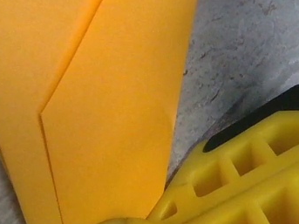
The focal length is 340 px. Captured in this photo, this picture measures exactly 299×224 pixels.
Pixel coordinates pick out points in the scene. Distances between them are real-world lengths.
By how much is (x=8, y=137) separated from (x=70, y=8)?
28mm

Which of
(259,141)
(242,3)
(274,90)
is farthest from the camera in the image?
(274,90)

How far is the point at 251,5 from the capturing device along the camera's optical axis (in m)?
0.130

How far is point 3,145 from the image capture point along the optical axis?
62 millimetres

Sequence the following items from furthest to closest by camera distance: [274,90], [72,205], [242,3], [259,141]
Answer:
[274,90] > [242,3] > [259,141] > [72,205]

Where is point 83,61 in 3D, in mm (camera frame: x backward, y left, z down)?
(-73, 14, -11)

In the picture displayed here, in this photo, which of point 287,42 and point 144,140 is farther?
point 287,42

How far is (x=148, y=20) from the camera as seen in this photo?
86 mm

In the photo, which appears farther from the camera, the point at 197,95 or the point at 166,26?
the point at 197,95

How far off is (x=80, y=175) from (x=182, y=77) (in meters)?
0.043

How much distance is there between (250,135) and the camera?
0.102 m

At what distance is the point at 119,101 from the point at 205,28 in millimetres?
44

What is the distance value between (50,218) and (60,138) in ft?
0.060

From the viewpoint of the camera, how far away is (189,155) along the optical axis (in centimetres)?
11.1

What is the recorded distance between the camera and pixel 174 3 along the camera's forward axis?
94 mm

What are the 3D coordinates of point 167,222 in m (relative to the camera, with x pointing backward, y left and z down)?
(-0.096, -0.005, 0.031)

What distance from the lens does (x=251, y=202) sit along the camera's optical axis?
8.6cm

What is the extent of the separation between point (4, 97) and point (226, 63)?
84 mm

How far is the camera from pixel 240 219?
0.086m

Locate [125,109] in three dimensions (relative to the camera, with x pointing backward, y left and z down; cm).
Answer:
(-8.5, 0.6, -0.1)

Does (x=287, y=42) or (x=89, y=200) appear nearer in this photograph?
(x=89, y=200)

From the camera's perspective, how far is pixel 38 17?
2.47 inches
